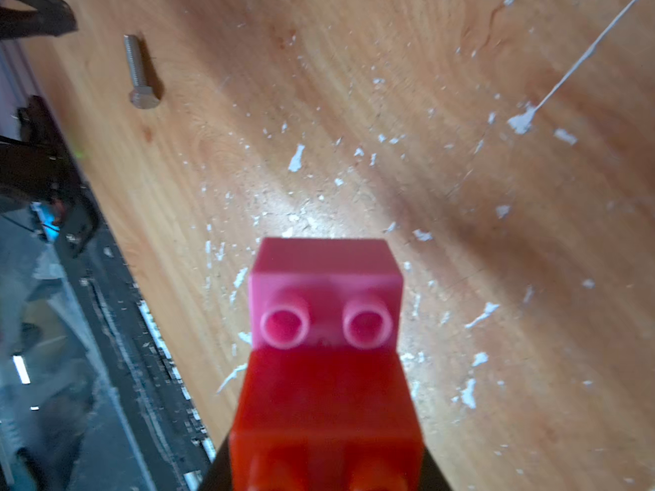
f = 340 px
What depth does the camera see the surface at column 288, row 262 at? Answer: about 81 millimeters
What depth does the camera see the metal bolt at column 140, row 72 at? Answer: about 297 millimeters
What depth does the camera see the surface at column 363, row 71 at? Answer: about 207 millimeters
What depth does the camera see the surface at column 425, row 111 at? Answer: about 193 millimeters
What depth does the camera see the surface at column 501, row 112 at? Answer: about 174 millimeters
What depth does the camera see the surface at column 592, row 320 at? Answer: about 169 millimeters
